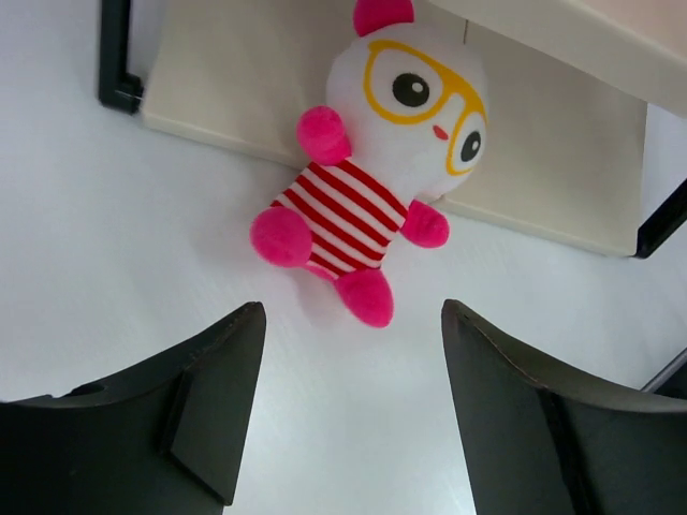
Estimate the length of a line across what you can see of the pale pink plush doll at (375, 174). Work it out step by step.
Physical size ≈ 17.0 cm
Edges: (325, 278), (444, 35)
Apparent size = sqrt((444 - 325)^2 + (278 - 35)^2) = 271 px
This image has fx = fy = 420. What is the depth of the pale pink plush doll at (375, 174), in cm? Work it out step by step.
Depth = focal length * physical size / apparent size = 420 * 17.0 / 271 = 26.3 cm
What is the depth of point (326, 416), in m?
0.328
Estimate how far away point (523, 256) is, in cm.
39.7
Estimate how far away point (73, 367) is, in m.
0.271
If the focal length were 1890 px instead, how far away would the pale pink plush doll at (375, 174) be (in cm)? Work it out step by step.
Depth = focal length * physical size / apparent size = 1890 * 17.0 / 271 = 118.6 cm
